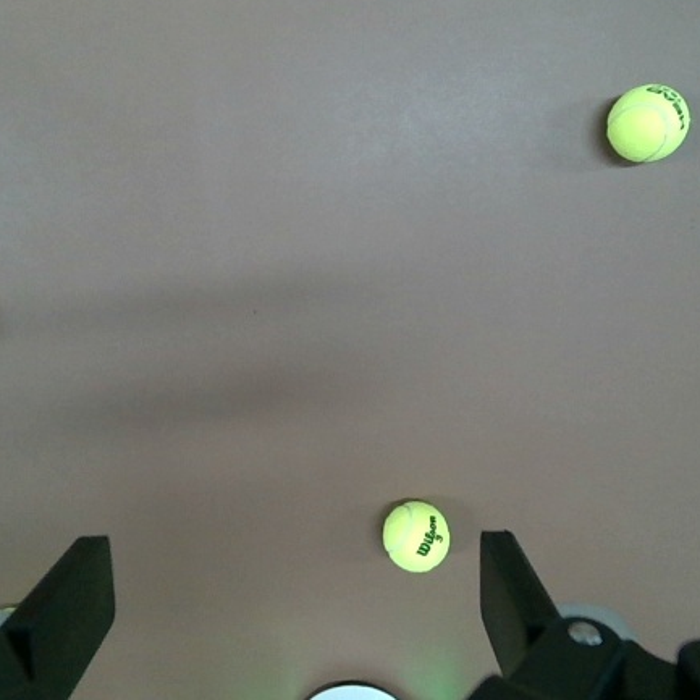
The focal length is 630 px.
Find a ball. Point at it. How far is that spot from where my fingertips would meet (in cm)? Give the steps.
Where the fingertips would meet: at (297, 542), depth ~ 16.4 cm
Ball: at (649, 118), depth ~ 53.6 cm
Ahead = object depth - fingertip depth = 53.6 - 16.4 = 37.2 cm
Right of the fingertips ~ 27.9 cm
Down from the fingertips ~ -22.9 cm
Total distance = sqrt(ahead**2 + right**2 + down**2) = sqrt(37.2**2 + 27.9**2 + (-22.9)**2) = 51.8 cm
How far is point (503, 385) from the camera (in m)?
0.643
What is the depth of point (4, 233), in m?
0.620
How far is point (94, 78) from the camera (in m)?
0.588
